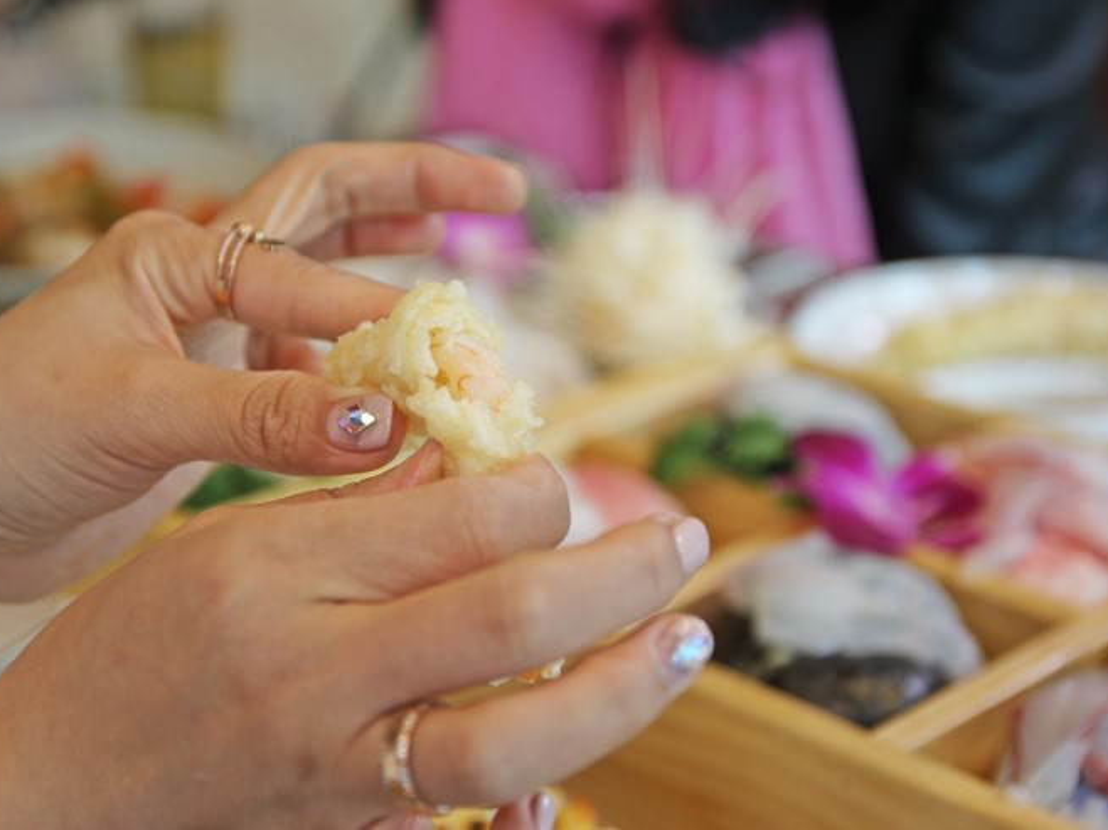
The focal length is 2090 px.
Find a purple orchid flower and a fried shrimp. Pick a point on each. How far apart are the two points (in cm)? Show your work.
Purple orchid flower: at (884, 497), depth: about 59.4 cm
Fried shrimp: at (443, 376), depth: about 38.8 cm
Difference in the image plane: about 12.8 cm
Depth difference = 59.4 - 38.8 = 20.6 cm
Total distance = sqrt(difference in the image plane^2 + depth difference^2) = sqrt(12.8^2 + 20.6^2) = 24.3 cm
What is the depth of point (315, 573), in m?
0.351
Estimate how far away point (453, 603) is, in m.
0.342
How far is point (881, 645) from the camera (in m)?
0.518
